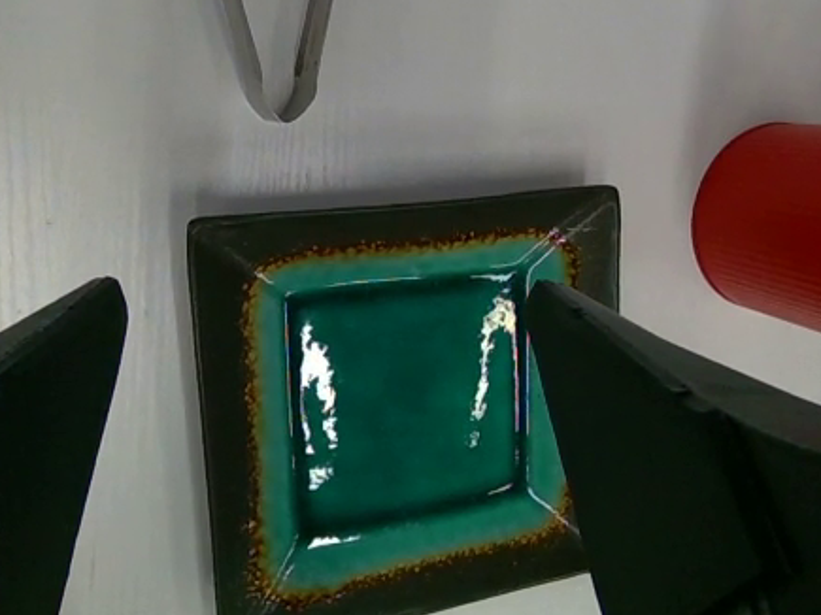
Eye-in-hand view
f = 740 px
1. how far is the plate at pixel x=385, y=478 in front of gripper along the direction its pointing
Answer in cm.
For the fingertips to be even with the plate at pixel x=385, y=478, the arm must advance 4.7 cm.
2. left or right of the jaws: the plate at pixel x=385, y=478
Relative to my fingers, the plate at pixel x=385, y=478 is on my right.
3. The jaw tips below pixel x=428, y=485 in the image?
No.
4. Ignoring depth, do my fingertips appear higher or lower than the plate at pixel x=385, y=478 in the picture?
In the picture, the fingertips appear higher than the plate at pixel x=385, y=478.
